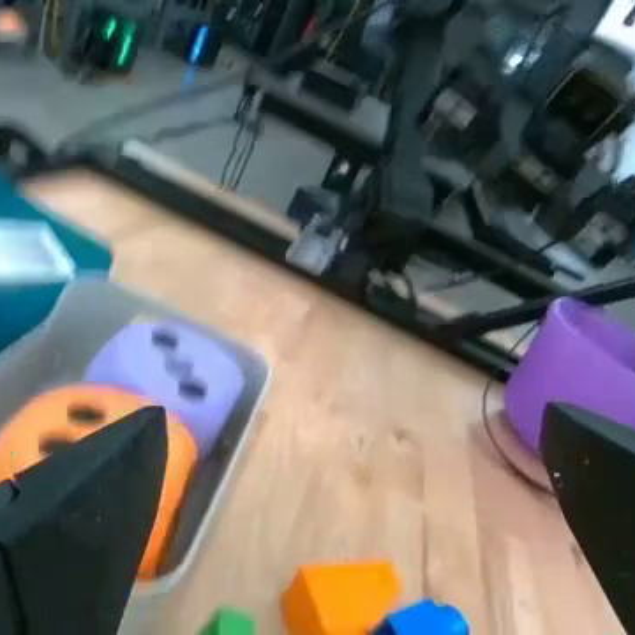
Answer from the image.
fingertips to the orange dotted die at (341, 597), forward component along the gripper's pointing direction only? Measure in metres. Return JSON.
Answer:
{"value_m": 0.140}
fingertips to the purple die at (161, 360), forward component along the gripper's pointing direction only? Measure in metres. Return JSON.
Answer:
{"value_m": 0.196}
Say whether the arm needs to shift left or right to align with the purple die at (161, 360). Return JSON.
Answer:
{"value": "left"}
